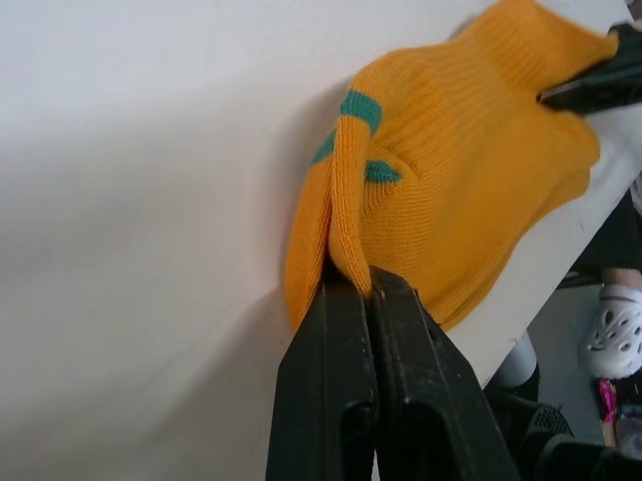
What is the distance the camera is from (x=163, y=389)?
0.271 ft

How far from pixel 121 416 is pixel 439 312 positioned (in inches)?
3.56

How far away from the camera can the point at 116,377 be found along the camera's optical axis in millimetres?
79

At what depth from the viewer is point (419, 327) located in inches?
2.67

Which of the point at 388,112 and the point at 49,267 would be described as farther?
the point at 388,112

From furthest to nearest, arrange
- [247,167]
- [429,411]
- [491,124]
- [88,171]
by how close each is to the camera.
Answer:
[491,124] > [247,167] > [88,171] > [429,411]

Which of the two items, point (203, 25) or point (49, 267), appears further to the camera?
point (203, 25)

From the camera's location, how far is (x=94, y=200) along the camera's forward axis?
0.08 metres

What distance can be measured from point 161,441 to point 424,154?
9.6cm

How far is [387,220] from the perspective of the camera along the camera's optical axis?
10.2 centimetres

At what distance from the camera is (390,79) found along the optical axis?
0.347 feet

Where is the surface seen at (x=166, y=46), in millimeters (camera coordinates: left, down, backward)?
(37, -46, -93)

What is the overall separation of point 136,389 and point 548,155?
18.2 centimetres

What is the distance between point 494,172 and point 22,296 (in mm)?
146

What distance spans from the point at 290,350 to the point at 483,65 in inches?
5.61

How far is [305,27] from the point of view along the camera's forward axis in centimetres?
11.9

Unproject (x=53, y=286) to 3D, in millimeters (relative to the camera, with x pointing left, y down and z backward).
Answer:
(51, 9, -75)

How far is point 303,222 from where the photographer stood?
0.09 meters

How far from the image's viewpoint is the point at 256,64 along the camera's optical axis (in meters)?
0.11

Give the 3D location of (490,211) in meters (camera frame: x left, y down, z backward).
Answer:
(-0.060, -0.010, -0.140)

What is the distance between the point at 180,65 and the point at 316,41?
4.6cm

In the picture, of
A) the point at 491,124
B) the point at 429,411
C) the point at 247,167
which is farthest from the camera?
the point at 491,124

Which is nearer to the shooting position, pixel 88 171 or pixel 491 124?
pixel 88 171
